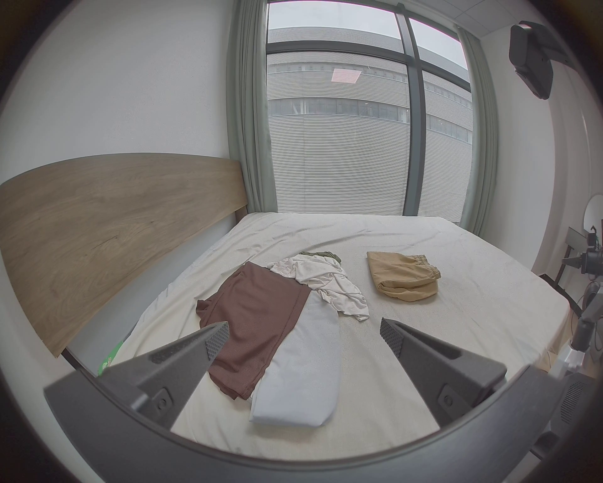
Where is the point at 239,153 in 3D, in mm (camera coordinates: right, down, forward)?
(-515, -737, 1199)

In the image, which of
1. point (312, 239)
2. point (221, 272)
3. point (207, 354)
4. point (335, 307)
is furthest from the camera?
point (312, 239)

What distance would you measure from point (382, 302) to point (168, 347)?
1.713 ft

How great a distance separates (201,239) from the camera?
768 millimetres

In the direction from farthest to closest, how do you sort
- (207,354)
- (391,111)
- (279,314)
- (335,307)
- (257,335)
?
(391,111) > (335,307) > (279,314) > (257,335) > (207,354)

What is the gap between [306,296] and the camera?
1.472 feet

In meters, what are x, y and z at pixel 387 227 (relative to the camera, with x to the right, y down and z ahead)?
(0.603, -0.103, 1.051)

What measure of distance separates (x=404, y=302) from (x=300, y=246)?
51.5cm

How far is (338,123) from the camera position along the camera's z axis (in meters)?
1.221

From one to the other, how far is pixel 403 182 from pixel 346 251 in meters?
1.213

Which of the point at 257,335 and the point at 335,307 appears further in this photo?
the point at 335,307

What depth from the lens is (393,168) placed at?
135.1cm

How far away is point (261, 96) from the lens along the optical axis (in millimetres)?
986

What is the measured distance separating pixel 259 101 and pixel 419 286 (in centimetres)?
153.5

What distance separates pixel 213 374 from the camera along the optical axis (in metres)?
0.226

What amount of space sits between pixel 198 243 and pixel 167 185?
0.314m

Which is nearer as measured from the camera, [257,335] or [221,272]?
[257,335]

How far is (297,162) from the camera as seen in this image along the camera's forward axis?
1361 millimetres

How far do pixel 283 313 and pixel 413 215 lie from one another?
5.227 feet

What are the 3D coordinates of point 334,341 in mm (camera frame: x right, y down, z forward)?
(77, 231, 335)

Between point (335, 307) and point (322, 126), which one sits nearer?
point (335, 307)

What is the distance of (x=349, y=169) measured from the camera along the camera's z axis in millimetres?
1373

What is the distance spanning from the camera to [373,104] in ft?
3.694
